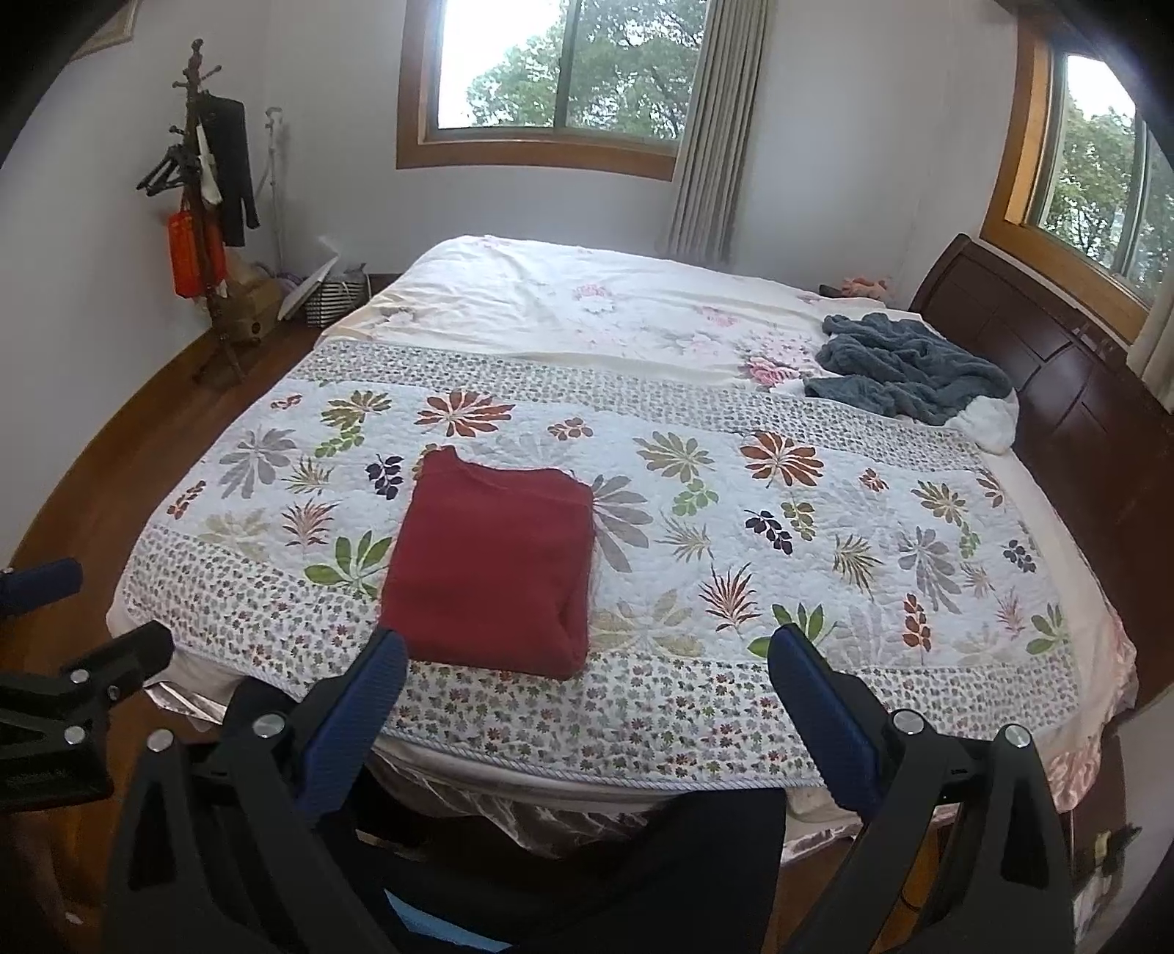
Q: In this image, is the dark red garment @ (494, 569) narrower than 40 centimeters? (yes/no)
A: yes
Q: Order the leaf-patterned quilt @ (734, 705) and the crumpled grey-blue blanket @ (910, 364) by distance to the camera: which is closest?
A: It's the leaf-patterned quilt.
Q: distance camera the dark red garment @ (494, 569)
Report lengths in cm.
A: 54.5 centimeters from the camera.
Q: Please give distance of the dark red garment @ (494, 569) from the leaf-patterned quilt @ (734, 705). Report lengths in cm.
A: I get 33.1 centimeters.
